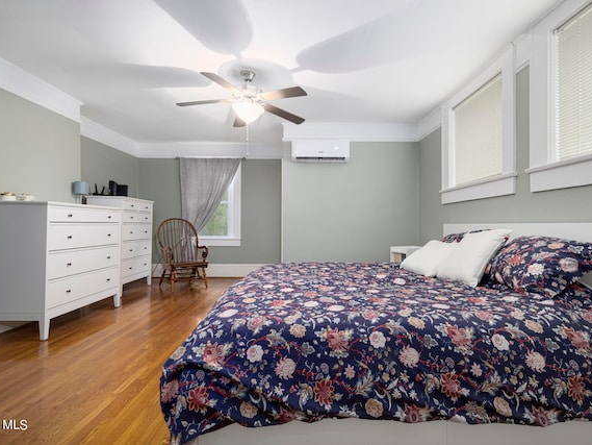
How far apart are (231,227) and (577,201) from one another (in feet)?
16.2

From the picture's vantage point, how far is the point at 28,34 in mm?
2442

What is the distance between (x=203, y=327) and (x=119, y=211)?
10.3 feet

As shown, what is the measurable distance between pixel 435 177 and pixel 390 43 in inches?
78.2

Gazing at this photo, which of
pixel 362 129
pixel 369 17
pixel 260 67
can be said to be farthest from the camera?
pixel 362 129

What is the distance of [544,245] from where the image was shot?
5.39 feet

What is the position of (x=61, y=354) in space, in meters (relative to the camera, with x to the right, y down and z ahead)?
(-1.76, 1.00, 2.41)

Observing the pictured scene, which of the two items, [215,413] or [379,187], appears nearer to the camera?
[215,413]

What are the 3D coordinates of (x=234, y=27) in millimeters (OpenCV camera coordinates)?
(-433, -1383, 2230)

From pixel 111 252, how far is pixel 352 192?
3.15m

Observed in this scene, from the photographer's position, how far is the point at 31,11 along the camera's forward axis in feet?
7.14

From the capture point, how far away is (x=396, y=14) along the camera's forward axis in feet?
6.79

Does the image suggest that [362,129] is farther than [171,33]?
Yes

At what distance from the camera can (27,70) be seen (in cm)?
302

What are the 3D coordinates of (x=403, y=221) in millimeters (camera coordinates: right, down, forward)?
(1542, -15, 4420)

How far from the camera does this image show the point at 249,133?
5.04 metres

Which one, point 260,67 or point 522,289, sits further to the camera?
point 260,67

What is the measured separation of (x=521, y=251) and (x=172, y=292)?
13.9ft

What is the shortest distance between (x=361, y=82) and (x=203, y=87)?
5.32 ft

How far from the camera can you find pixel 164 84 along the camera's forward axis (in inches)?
127

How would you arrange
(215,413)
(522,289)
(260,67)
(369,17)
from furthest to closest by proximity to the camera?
(260,67) → (369,17) → (522,289) → (215,413)

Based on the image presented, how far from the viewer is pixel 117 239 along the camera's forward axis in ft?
12.6

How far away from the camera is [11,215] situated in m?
2.77
